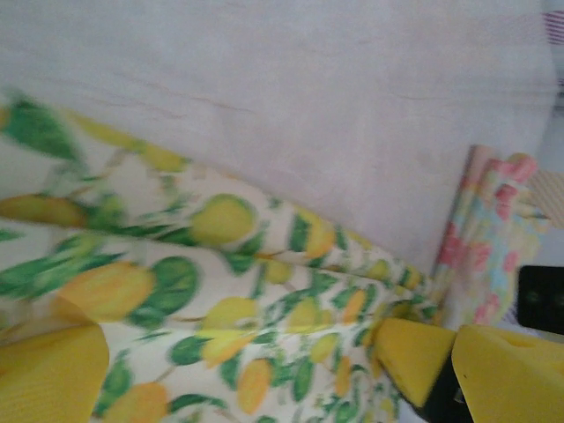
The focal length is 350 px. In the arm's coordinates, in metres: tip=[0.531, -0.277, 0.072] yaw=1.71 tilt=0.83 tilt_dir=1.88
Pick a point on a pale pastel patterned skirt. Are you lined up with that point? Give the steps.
Pale pastel patterned skirt: at (489, 238)
Where the gripper would land if it went straight down: (210, 300)
Offset right in the image ≈ 0.298 m
Offset up in the image ≈ -0.065 m, ignoring height (the point only appears above the landing spot because of the viewpoint)
Image right, in the arm's axes = (cos(yaw), sin(yaw)) = (cos(1.71), sin(1.71)) = (-0.139, 0.990)
Image up, in the arm's axes = (-sin(yaw), cos(yaw)) = (-0.990, -0.139)
Move = offset right · image right + offset up · image up = 0.298 · (-0.139, 0.990) + (-0.065) · (-0.990, -0.139) = (0.023, 0.304) m
Target = tip + move = (0.531, -0.277) + (0.023, 0.304) = (0.554, 0.027) m
Length of the move = √(0.023² + 0.304²) = 0.305 m
Lined up (within 0.02 m)? 0.305 ≥ 0.02, so no
